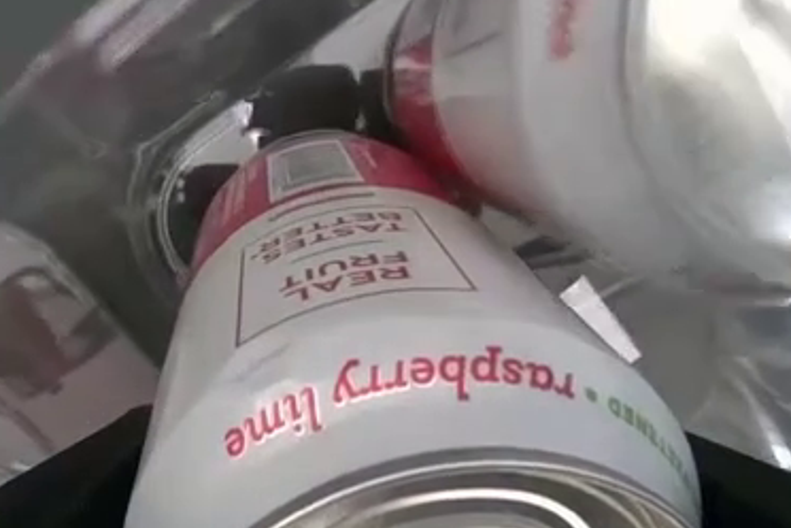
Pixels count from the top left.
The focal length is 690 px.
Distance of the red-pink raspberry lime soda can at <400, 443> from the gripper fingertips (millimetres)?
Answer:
49 mm
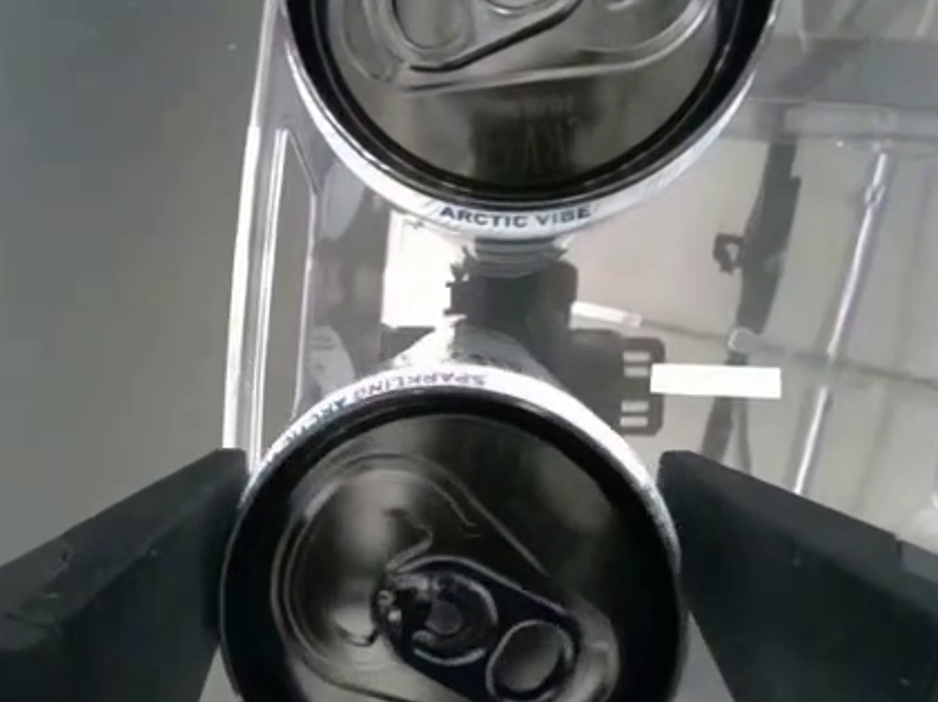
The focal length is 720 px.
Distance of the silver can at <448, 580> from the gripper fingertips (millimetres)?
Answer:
26 mm
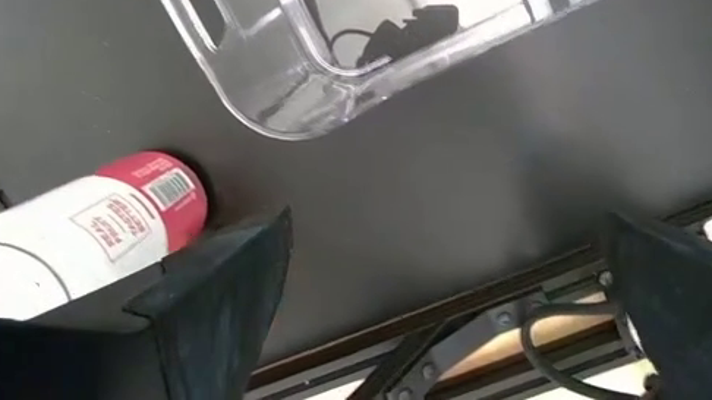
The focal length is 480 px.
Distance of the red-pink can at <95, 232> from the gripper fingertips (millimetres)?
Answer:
179 mm
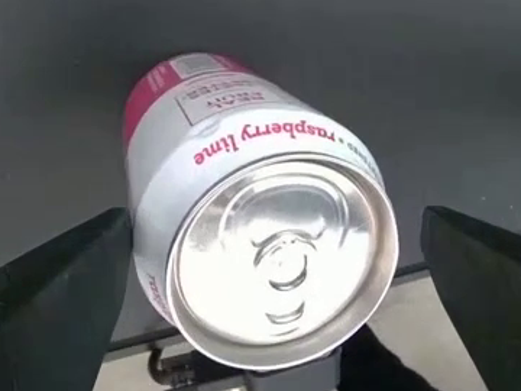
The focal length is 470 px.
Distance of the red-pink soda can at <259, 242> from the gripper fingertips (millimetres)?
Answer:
7 mm
